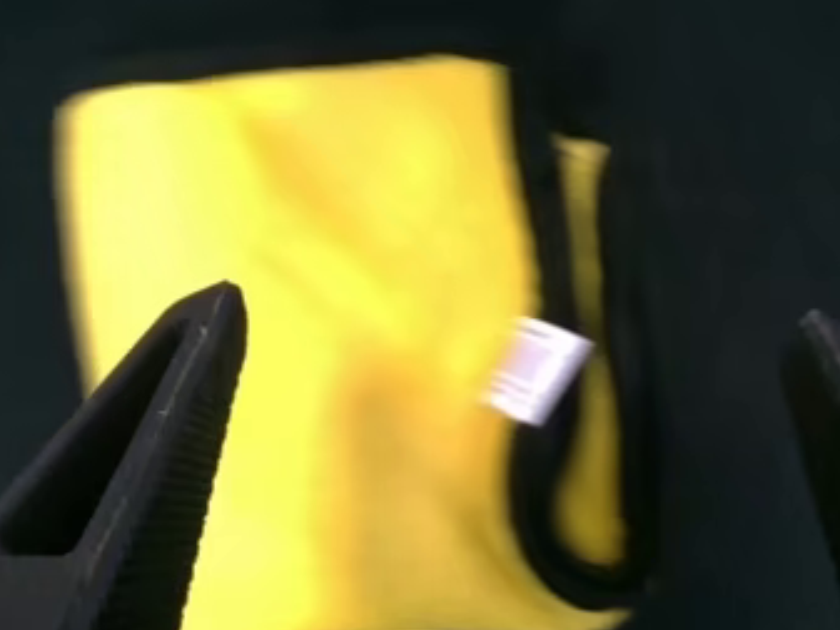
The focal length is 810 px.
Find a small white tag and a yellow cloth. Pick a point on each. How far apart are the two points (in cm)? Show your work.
Small white tag: pixel (547, 354), depth ≈ 20.0 cm
Yellow cloth: pixel (315, 185), depth ≈ 20.6 cm
Difference across the image ≈ 7.3 cm
Depth difference = 20.6 - 20.0 = 0.6 cm
Distance = √(difference across the image² + depth difference²) = √(7.3² + 0.6²) = 7.3 cm
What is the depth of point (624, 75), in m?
0.25
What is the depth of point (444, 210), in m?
0.21
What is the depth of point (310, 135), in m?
0.21
